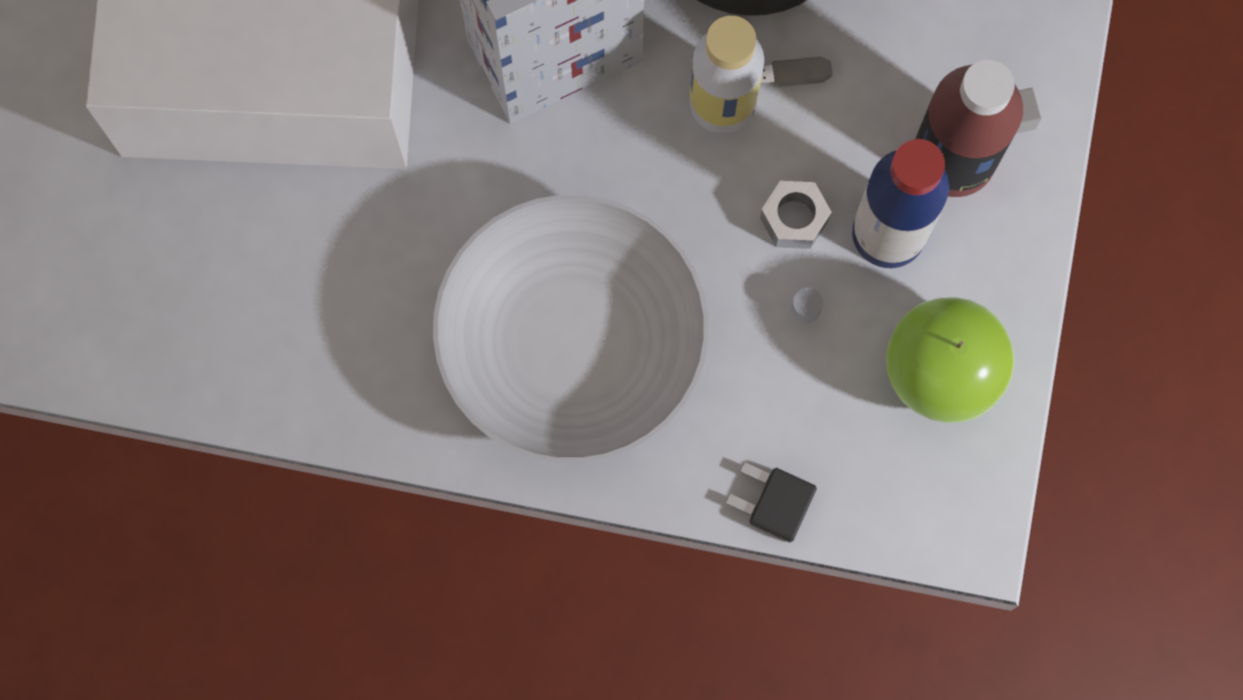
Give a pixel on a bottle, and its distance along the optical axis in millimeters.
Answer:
[726,75], 1329 millimeters

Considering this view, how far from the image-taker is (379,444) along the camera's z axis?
4.498ft

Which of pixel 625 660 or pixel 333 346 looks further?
pixel 625 660

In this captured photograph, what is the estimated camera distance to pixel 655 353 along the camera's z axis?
1375 millimetres

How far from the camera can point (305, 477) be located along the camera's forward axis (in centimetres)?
225.2

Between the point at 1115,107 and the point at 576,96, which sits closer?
the point at 576,96

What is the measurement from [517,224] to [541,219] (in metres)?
0.02

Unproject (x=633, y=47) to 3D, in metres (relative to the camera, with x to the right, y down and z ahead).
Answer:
(0.008, -0.194, 1.394)

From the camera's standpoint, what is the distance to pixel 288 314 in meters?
1.39

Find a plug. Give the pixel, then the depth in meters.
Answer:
(777,502), 1.349 meters

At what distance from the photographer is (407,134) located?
55.52 inches

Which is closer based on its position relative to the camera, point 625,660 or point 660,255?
point 660,255

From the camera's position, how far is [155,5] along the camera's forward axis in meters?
1.33

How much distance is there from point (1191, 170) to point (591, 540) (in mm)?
754

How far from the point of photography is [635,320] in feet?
4.54

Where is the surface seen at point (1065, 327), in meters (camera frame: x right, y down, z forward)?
(0.468, -0.024, 2.288)

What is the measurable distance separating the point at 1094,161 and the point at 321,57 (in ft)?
4.00

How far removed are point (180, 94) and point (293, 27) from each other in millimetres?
79

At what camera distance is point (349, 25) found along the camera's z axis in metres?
1.33
